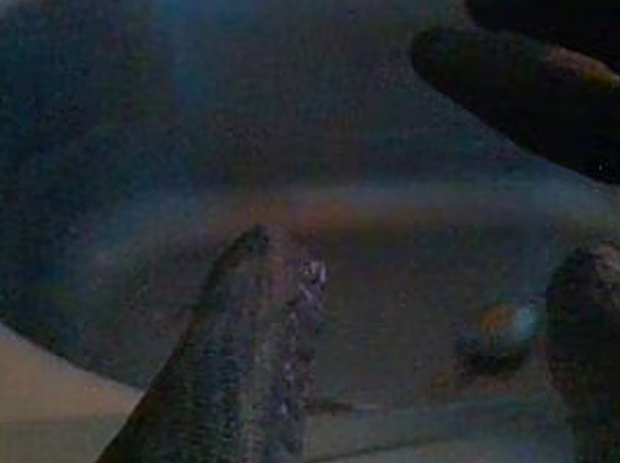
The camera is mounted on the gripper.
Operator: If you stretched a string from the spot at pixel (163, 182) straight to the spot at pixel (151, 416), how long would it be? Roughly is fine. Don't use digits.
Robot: Forty-five centimetres
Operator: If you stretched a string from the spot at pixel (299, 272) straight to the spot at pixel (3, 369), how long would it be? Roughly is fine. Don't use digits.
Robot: Twelve centimetres
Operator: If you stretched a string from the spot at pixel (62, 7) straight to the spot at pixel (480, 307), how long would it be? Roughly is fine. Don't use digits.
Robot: Thirty centimetres
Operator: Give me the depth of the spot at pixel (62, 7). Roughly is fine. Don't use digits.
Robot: Forty-three centimetres
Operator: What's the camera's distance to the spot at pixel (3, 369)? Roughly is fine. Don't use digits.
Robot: Nineteen centimetres
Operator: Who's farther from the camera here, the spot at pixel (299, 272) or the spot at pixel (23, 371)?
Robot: The spot at pixel (23, 371)
